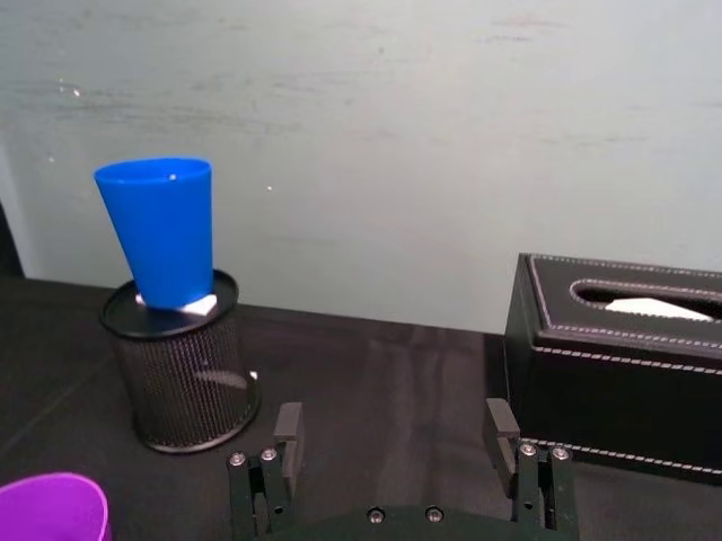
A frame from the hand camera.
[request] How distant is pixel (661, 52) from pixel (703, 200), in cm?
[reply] Around 21.6 centimetres, point to point.
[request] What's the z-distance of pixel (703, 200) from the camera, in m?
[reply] Roughly 0.625 metres.
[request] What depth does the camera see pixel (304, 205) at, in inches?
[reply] Depth: 28.9 inches.
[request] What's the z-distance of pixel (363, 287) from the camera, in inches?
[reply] Looks like 30.8 inches.
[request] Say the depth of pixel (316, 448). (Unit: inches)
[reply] I'd say 11.7 inches.
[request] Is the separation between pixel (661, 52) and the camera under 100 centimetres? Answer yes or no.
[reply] Yes.
